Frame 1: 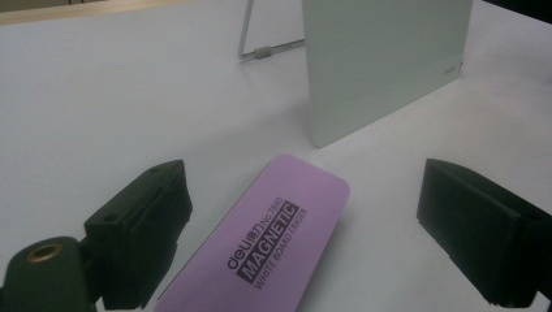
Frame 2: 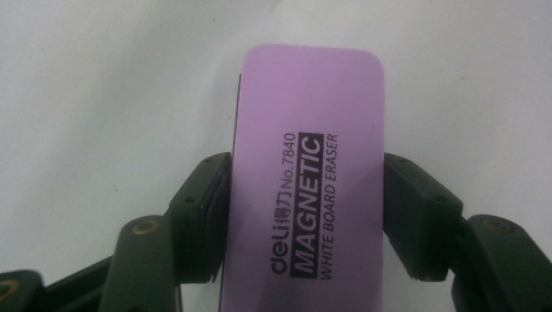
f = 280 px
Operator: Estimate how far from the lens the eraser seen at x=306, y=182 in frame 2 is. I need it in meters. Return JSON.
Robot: {"value_m": 0.079}
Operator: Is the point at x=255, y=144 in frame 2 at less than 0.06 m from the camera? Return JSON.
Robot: {"value": false}
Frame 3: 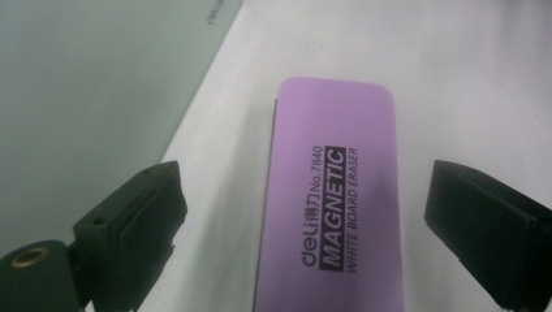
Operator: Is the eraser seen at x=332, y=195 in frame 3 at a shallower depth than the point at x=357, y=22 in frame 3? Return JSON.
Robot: {"value": true}
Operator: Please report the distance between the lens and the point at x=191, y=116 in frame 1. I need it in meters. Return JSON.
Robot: {"value_m": 0.230}
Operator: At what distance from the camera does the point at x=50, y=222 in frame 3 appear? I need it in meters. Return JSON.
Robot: {"value_m": 0.097}
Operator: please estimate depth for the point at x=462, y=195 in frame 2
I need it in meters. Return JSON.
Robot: {"value_m": 0.120}
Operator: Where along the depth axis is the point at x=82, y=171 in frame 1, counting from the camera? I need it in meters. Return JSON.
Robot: {"value_m": 0.183}
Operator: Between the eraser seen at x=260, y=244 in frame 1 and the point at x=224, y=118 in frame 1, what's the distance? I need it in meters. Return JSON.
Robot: {"value_m": 0.130}
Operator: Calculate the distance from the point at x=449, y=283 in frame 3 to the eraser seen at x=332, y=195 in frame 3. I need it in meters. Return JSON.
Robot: {"value_m": 0.071}
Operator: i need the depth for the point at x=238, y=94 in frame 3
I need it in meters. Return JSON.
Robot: {"value_m": 0.151}
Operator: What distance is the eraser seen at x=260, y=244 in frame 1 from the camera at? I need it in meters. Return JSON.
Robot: {"value_m": 0.132}
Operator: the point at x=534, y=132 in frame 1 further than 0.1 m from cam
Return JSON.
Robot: {"value": true}
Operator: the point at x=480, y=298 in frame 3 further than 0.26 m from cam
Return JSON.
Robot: {"value": false}
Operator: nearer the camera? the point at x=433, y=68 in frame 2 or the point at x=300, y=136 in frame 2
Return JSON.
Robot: {"value": "point at x=300, y=136 in frame 2"}
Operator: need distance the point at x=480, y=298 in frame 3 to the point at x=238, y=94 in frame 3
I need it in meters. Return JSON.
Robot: {"value_m": 0.148}
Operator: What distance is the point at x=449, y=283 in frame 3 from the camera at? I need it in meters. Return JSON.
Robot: {"value_m": 0.123}
